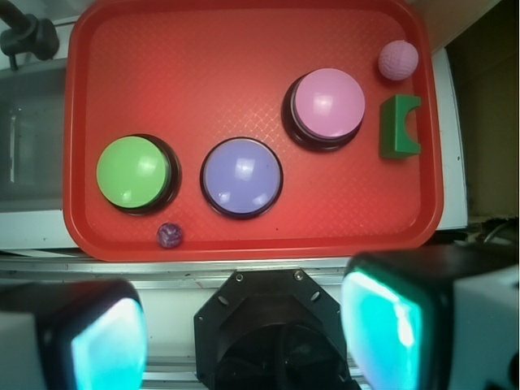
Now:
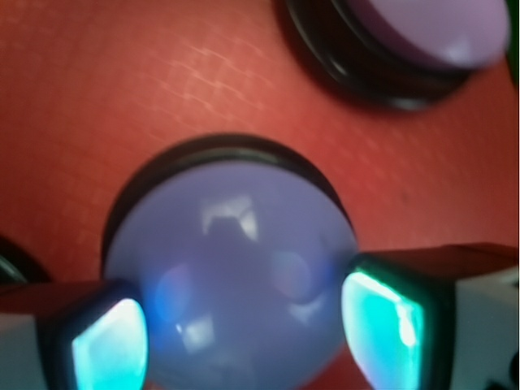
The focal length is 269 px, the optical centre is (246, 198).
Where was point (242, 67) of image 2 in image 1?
[265, 122]
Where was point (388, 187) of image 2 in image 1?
[305, 177]
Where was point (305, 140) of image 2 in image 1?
[279, 151]
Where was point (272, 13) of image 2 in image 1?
[280, 109]
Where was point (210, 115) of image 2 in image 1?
[250, 133]
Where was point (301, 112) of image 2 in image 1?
[280, 142]
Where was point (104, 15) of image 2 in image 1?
[229, 94]
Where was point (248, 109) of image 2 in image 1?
[263, 135]
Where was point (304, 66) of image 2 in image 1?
[285, 128]
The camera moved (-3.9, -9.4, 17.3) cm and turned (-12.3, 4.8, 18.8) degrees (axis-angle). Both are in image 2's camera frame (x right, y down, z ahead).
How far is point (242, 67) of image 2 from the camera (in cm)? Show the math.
Same point in image 1: (265, 122)
Lens distortion: small
With the camera's turn undone = (265, 122) rotated by (12.3, -4.8, -18.8) degrees = (206, 57)
Shift in x = 206 − 242 = -36 px
Pixels from centre = 206 − 246 = -40 px
Depth = (focal length × move right − pixels from centre × move ahead) ÷ shift = (269 × (-3.9) − (-40) × 17.3) ÷ (-36) = (-1049.1 − (-692)) ÷ (-36) = -357.1 ÷ (-36) = 9.9 cm
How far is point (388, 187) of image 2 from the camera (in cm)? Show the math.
Same point in image 1: (305, 177)
Lens distortion: small
With the camera's turn undone = (305, 177) rotated by (12.3, -4.8, -18.8) degrees = (264, 104)
Shift in x = 264 − 388 = -124 px
Pixels from centre = 264 − 246 = 18 px
Depth = (focal length × move right − pixels from centre × move ahead) ÷ shift = (269 × (-3.9) − 18 × 17.3) ÷ (-124) = (-1049.1 − 311.4) ÷ (-124) = -1360.5 ÷ (-124) = 11.0 cm
